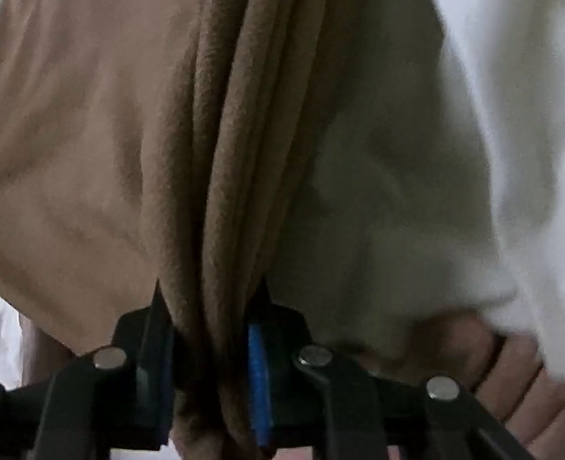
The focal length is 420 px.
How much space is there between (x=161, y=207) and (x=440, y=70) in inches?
3.08

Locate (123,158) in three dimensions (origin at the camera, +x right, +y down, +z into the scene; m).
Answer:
(-0.057, -0.025, 0.143)

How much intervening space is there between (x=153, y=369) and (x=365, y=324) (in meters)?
0.076

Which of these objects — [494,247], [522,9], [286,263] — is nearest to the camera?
[522,9]

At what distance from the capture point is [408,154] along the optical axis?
0.114 m

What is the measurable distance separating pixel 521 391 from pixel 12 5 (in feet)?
0.935

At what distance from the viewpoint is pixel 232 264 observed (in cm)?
9.2

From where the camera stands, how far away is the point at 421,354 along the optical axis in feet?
0.405

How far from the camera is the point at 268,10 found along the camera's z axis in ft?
0.256

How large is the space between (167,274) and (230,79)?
0.044 metres

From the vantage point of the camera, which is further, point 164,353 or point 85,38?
point 85,38

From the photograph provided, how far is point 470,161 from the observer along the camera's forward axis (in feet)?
0.342

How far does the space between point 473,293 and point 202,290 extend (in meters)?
0.073

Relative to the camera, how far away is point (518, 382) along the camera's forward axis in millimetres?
103

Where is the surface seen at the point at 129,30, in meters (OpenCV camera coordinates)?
(-0.057, -0.076, 0.141)

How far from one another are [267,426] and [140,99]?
11.8cm

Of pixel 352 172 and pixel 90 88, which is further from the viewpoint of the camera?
pixel 90 88

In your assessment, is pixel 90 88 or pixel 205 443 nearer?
pixel 205 443

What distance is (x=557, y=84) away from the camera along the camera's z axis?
8.0cm

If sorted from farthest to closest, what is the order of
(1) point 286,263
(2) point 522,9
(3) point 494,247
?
(1) point 286,263, (3) point 494,247, (2) point 522,9

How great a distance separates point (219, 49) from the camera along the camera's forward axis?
81mm

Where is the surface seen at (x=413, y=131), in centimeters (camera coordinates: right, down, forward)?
(3.7, -2.6, 11.1)

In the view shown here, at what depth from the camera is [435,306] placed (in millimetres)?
118
